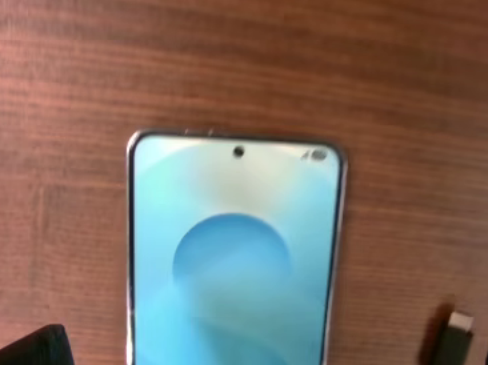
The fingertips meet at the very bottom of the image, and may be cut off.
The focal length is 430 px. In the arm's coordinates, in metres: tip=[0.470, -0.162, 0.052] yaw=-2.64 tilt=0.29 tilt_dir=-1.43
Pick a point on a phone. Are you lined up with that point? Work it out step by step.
Phone: at (238, 196)
Where the gripper would land: (265, 265)
Gap right in the picture ≈ -0.010 m
Gap up in the picture ≈ 0.024 m
Picture right, in the arm's axes = (cos(yaw), sin(yaw)) = (cos(-2.64), sin(-2.64)) = (-0.877, -0.481)
Picture up, in the arm's axes = (-sin(yaw), cos(yaw)) = (0.481, -0.877)
Move = gap right × picture right + gap up × picture up = -0.010 × (-0.877, -0.481) + 0.024 × (0.481, -0.877) = (0.020, -0.016) m
Goal = tip + move = (0.470, -0.162) + (0.020, -0.016) = (0.490, -0.178) m
Distance to move = √(0.020² + (-0.016)²) = 0.026 m
Lined up (within 0.02 m)? 0.026 ≥ 0.02, so no
